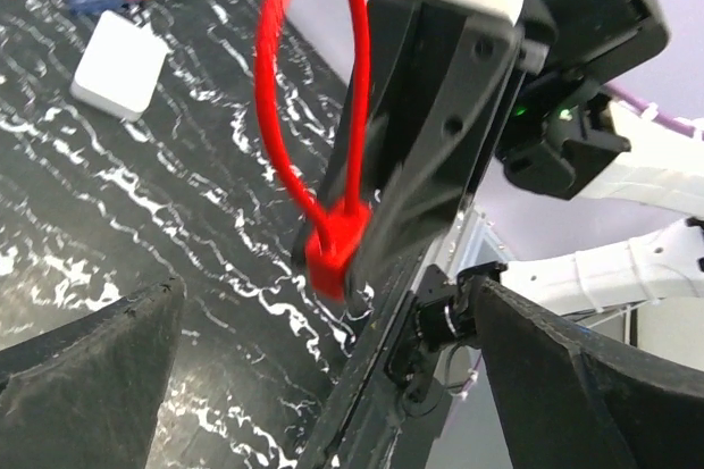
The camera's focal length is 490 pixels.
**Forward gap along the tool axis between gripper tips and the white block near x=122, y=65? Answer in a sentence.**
The forward offset of the white block near x=122, y=65 from the gripper's fingertips along the approach axis is 36.2 cm.

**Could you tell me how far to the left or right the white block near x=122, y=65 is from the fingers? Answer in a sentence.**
The lateral shift required before the jaws line up with the white block near x=122, y=65 is 21.3 cm left.

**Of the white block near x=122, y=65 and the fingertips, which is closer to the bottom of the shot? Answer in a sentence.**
The fingertips are nearer the bottom of the shot than the white block near x=122, y=65.

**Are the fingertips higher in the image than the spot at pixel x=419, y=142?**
No.

